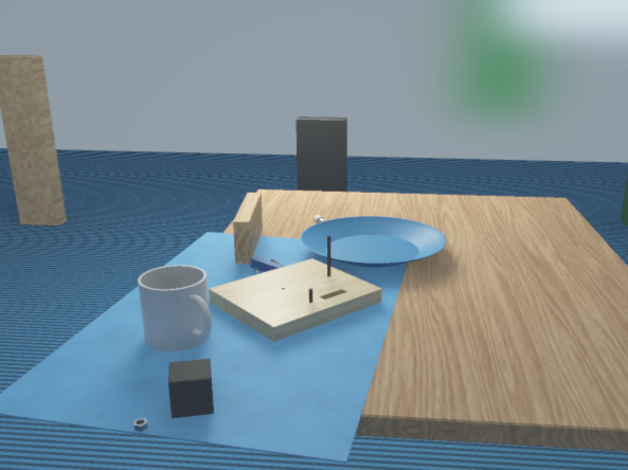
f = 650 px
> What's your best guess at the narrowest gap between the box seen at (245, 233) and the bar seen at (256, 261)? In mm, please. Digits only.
9
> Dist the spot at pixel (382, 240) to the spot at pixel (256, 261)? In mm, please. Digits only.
260
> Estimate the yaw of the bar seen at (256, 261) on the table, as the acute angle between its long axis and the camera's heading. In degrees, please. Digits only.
47
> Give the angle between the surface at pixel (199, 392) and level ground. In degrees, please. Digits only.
90
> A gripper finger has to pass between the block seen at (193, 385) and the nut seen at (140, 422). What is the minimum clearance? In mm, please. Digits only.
26
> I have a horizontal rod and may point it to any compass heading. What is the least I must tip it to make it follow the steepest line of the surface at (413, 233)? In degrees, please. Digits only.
26
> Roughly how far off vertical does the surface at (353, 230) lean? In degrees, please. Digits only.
66
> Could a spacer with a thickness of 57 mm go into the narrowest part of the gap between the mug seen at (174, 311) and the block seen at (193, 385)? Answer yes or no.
Yes
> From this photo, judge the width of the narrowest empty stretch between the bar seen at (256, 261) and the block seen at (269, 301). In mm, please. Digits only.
12
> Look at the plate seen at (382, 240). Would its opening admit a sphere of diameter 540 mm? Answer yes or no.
No
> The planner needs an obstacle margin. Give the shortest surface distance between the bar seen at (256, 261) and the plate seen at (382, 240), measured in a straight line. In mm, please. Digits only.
57
